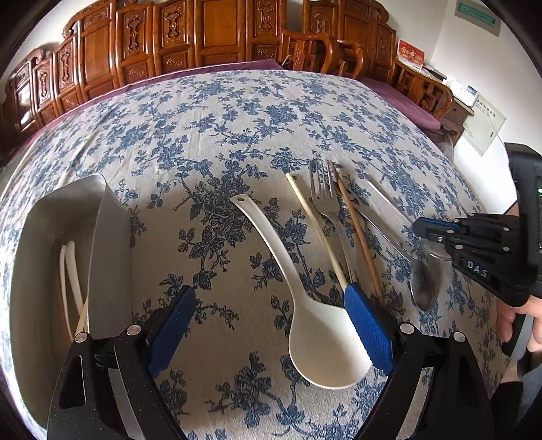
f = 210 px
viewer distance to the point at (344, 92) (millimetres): 396
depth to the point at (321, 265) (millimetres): 161
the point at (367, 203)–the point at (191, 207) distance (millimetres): 175
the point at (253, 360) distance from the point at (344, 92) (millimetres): 535
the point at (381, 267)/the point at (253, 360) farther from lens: point at (381, 267)
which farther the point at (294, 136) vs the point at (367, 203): point at (294, 136)
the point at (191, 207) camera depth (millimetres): 178
